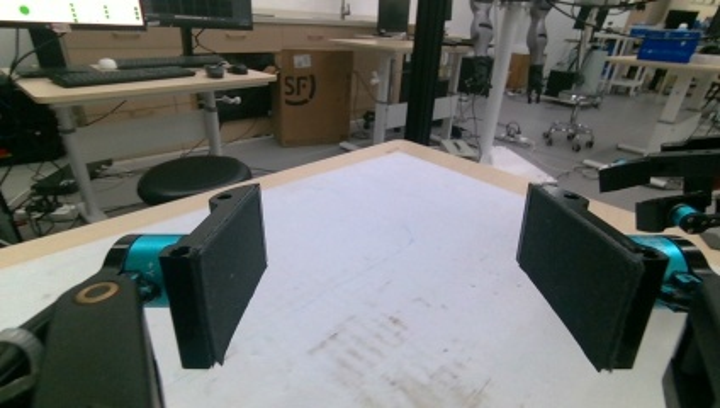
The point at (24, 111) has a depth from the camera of 2.076 m.
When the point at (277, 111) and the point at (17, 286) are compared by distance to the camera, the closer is the point at (17, 286).
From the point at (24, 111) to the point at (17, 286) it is 2.483 m.
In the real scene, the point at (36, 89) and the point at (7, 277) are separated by 1.104 m, point to point.
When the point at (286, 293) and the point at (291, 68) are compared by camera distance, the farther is the point at (291, 68).
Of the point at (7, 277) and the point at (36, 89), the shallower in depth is the point at (7, 277).
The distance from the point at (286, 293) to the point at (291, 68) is 2.371 m.
